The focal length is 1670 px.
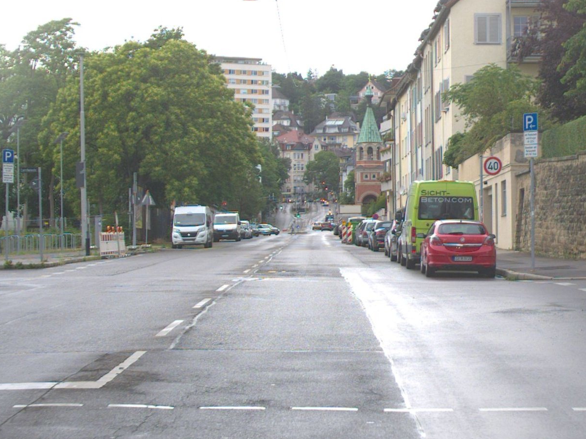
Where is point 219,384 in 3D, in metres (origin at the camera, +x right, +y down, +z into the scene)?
(-0.64, 1.43, 14.49)

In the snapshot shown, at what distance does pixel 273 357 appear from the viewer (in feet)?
56.1

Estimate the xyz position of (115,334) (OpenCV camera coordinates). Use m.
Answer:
(-2.19, 1.41, 20.62)

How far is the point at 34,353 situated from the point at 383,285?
56.7 feet

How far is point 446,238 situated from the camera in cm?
4021

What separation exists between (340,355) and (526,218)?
46.6m

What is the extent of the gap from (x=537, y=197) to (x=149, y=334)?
142 ft

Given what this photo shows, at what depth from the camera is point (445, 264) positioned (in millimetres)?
39877

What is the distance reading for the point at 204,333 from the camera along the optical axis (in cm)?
2035

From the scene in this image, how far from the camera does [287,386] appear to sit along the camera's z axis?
14.7 metres

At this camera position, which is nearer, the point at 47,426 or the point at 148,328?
the point at 47,426

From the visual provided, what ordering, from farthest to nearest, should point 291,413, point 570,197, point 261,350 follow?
point 570,197 > point 261,350 > point 291,413

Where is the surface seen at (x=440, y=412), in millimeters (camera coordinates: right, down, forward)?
(1133, 1479, 12792)

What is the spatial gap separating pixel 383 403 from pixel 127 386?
233cm

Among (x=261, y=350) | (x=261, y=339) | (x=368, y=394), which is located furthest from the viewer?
(x=261, y=339)

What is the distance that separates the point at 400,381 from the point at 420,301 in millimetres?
12518

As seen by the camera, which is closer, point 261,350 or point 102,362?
point 102,362

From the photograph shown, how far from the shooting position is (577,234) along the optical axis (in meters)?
50.5

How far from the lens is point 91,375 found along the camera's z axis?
1543cm

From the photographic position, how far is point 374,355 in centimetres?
1742

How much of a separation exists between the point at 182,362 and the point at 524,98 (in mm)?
51985

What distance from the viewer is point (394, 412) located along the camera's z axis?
1277cm

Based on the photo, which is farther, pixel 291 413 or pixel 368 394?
pixel 368 394
